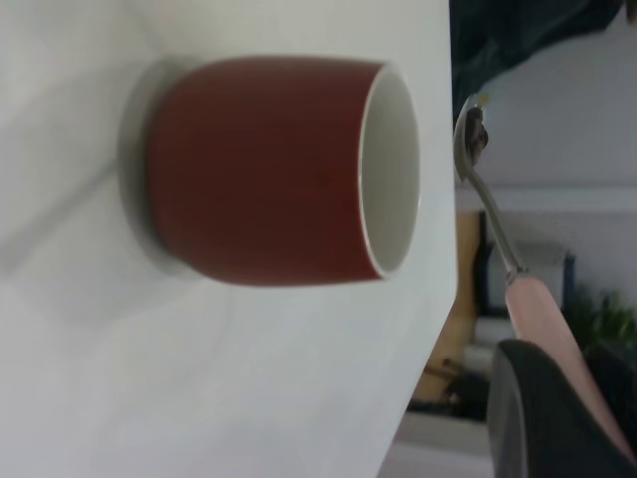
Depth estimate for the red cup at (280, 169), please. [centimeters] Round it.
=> 20cm.
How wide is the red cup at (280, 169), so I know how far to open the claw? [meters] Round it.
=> 0.11m.
